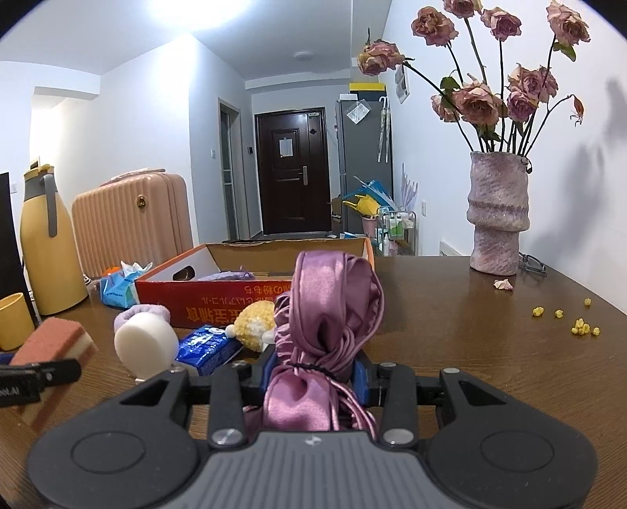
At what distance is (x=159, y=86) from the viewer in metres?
2.254

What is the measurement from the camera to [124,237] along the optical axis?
557 mm

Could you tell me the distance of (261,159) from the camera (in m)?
4.658

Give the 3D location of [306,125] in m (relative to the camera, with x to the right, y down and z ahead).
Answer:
(-0.138, -2.629, 4.386)

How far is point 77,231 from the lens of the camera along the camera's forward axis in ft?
1.824

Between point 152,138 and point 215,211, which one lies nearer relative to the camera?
point 152,138

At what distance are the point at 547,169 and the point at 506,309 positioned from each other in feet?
1.502

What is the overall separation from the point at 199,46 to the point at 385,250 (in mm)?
3054

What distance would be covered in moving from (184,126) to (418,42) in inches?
89.50

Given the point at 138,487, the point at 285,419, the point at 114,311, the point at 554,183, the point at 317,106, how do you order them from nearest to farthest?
the point at 138,487 → the point at 285,419 → the point at 114,311 → the point at 554,183 → the point at 317,106

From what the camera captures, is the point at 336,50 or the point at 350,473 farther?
the point at 336,50

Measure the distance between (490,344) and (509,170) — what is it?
341 mm

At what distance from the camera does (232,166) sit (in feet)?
12.642

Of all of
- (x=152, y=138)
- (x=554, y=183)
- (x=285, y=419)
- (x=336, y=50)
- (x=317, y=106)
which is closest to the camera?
(x=285, y=419)

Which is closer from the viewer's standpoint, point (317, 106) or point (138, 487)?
point (138, 487)

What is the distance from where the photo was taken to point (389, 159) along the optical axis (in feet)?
9.322

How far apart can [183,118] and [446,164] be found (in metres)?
2.510

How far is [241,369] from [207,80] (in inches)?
146.76

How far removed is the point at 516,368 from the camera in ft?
0.808

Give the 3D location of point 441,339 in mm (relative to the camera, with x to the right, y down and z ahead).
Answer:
(152, 68, 322)

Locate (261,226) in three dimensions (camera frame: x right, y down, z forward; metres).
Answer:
(-0.939, -1.002, 5.108)

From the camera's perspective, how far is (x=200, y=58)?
2.380 metres

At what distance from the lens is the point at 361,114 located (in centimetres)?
269.6
